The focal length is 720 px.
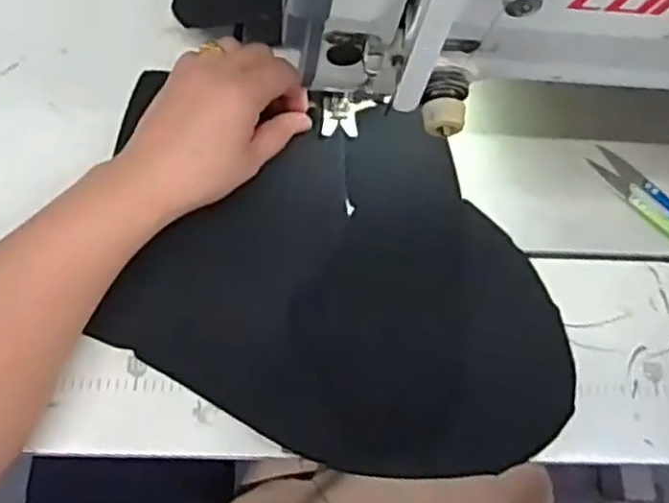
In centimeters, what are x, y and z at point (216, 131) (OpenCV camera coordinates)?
(-6.6, -6.7, 39.0)

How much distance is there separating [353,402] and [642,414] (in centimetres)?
16.6

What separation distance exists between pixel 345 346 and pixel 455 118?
0.152 m

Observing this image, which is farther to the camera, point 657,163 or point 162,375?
point 657,163

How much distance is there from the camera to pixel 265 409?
408mm

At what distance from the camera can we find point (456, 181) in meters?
0.464

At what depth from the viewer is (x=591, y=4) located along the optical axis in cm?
27.7

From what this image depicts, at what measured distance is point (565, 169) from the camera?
474 millimetres

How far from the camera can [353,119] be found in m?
0.456

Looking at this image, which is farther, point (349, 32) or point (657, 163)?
point (657, 163)

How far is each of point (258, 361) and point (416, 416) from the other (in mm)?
93

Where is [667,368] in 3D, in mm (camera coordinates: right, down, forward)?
(193, 65, 443)

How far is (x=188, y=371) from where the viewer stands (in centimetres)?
40.8

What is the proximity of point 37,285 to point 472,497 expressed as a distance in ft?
1.153

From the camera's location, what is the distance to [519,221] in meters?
0.457

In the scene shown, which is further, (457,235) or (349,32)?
(457,235)

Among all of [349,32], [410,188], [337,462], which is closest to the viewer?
[349,32]

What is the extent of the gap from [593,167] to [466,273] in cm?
11.9

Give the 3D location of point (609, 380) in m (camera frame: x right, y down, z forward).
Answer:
(0.158, 0.072, 0.440)

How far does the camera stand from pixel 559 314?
44.3 cm

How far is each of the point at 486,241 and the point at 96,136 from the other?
0.250 metres

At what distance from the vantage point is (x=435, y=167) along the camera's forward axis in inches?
18.13

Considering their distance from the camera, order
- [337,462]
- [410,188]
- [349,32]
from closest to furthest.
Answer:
[349,32] < [337,462] < [410,188]
